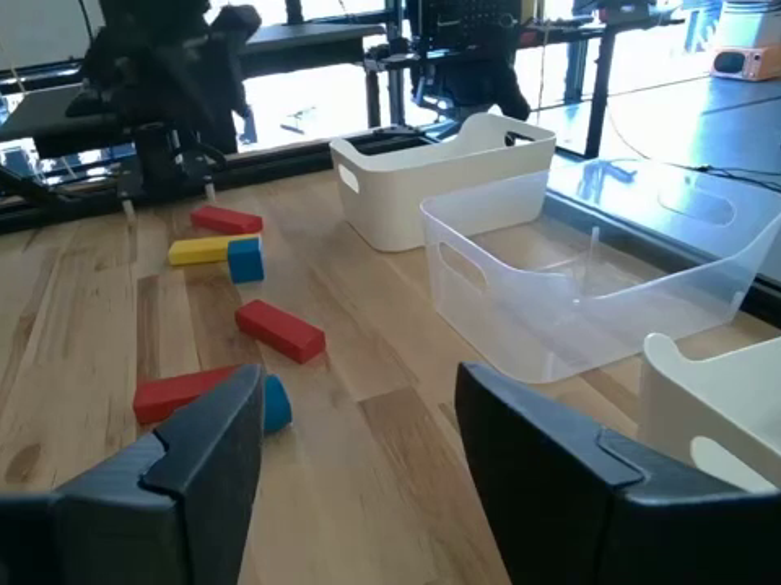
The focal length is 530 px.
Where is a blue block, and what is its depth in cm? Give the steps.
Pixel: (246, 249)
Edge pixels: (243, 241), (248, 281)
Size in the image = sqrt((248 - 243)^2 + (281 - 241)^2) = 40 px
True size ≈ 3.7 cm
Depth = focal length * true size / size in the image = 530 * 3.7 / 40 = 49.0 cm
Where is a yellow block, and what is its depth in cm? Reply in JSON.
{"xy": [199, 251], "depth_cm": 51.6}
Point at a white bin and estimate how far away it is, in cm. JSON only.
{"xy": [550, 298], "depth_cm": 28.5}
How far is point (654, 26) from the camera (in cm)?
257.2
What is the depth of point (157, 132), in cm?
66.1
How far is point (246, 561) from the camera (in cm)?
24.0
